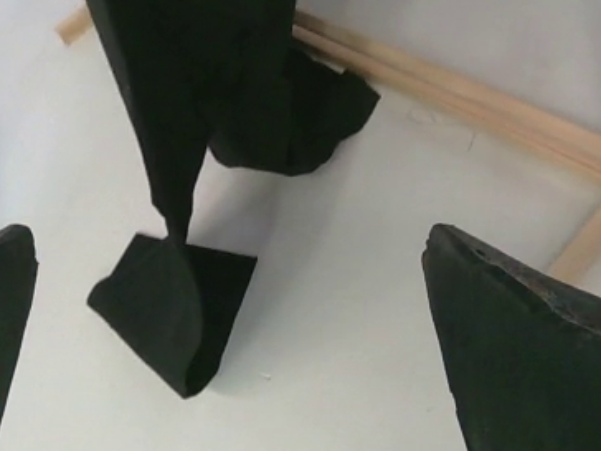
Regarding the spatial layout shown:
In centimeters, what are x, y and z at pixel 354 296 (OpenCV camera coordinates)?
(3.6, 4.8, 45.9)

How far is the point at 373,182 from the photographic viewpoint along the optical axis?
1.667ft

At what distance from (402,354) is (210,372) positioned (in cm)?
12.7

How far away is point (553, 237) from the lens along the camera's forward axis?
0.45 meters

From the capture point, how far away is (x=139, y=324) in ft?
1.49

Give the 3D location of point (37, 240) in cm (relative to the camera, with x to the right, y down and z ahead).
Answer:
(-24.0, 1.4, 57.0)

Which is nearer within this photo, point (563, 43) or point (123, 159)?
point (563, 43)

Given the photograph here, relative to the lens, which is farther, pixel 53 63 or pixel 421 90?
pixel 53 63

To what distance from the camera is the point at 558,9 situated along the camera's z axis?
556 mm

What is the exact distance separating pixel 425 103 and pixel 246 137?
0.529ft

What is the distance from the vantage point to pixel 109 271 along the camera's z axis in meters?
0.53

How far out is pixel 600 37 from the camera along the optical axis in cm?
52.8

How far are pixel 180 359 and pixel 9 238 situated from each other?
279mm

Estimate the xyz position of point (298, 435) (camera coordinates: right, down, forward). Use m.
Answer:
(-0.003, 0.130, 0.417)

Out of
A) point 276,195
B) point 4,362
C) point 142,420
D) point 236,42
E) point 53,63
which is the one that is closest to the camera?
point 4,362

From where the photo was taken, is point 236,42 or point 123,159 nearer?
point 236,42

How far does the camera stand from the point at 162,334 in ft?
1.40

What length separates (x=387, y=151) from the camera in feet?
1.71

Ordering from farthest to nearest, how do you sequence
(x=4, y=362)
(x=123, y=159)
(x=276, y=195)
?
(x=123, y=159)
(x=276, y=195)
(x=4, y=362)

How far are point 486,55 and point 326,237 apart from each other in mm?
213

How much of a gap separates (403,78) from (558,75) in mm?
120

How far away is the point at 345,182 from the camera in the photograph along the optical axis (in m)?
0.52

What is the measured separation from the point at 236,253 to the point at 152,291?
73 mm
